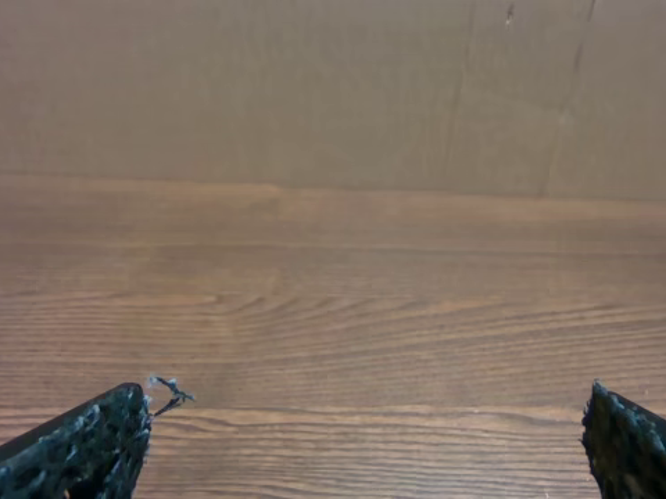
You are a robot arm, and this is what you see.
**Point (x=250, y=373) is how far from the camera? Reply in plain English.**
It's roughly 32.6 centimetres from the lens.

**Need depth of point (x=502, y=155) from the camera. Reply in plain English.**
Roughly 60.0 centimetres from the viewpoint.

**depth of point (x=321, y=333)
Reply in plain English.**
I'd say 36.4 centimetres.

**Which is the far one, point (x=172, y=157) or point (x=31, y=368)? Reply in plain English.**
The farther one is point (x=172, y=157).

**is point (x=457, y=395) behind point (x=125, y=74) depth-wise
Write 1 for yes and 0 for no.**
0

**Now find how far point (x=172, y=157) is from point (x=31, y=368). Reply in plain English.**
roughly 35.0 centimetres

